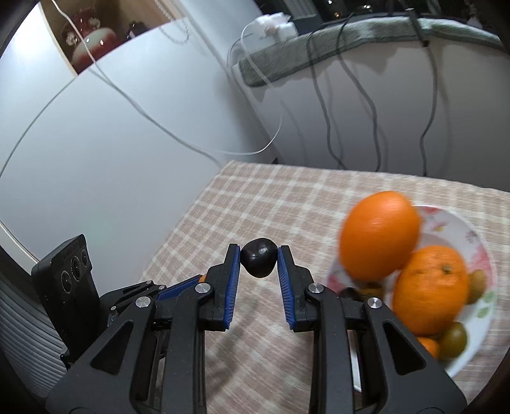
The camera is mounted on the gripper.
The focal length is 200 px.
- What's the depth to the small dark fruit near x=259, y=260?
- That's 12.0 centimeters.
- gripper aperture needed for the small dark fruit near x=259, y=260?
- Looks like 2.6 centimeters.
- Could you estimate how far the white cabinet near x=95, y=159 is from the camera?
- 26.6 centimeters.
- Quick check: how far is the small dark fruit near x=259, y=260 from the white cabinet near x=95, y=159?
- approx 35.3 centimeters
